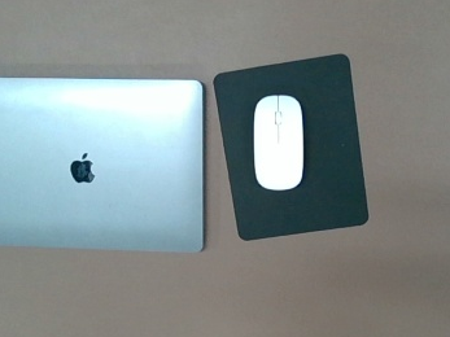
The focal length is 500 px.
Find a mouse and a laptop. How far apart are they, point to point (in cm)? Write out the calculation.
Mouse: pixel (278, 118), depth ≈ 59.1 cm
Laptop: pixel (90, 163), depth ≈ 62.3 cm
Difference across the image ≈ 23.8 cm
Depth difference = 62.3 − 59.1 = 3.2 cm
Distance = √(difference across the image² + depth difference²) = √(23.8² + 3.2²) = 24.0 cm
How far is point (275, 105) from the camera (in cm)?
59.2
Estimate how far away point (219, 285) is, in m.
0.651
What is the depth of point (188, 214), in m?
0.629
